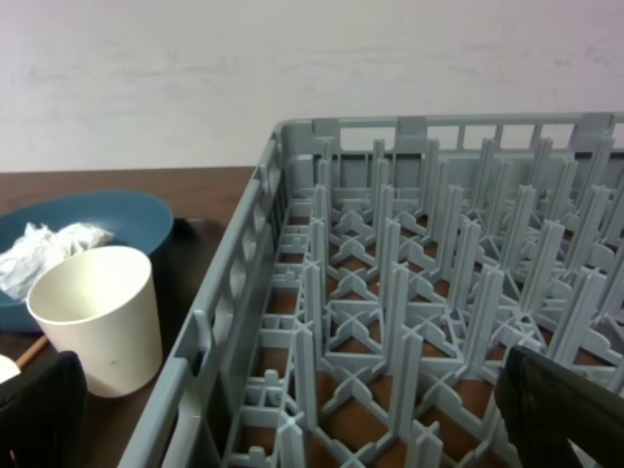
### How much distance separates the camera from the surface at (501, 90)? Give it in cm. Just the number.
53.8

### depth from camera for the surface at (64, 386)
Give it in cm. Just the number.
8.4

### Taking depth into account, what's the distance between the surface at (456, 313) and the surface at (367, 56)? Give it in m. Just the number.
0.344

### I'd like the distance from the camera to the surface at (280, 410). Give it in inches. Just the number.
10.1

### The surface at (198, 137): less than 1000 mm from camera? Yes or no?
yes

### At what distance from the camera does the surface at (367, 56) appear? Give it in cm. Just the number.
52.4

